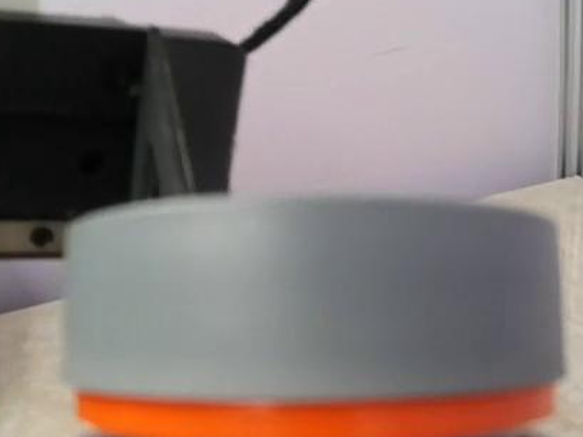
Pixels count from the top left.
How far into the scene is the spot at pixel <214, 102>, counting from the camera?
Around 140 mm.
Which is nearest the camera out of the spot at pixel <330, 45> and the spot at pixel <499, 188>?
The spot at pixel <330, 45>.
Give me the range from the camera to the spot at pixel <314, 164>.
Around 814 mm.
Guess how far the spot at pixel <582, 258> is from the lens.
Around 674 mm.
